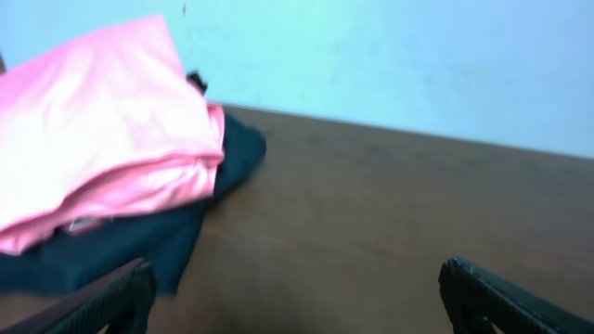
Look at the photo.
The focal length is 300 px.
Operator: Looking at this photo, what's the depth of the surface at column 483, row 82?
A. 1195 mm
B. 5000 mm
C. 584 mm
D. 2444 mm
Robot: C
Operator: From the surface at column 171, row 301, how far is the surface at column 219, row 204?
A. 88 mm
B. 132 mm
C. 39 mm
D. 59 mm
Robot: B
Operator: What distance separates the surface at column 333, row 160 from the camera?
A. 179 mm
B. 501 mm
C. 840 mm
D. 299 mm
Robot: B
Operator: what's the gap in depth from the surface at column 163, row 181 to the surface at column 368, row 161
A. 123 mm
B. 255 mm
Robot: B
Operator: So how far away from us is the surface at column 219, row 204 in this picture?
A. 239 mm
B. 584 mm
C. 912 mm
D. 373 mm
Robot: D
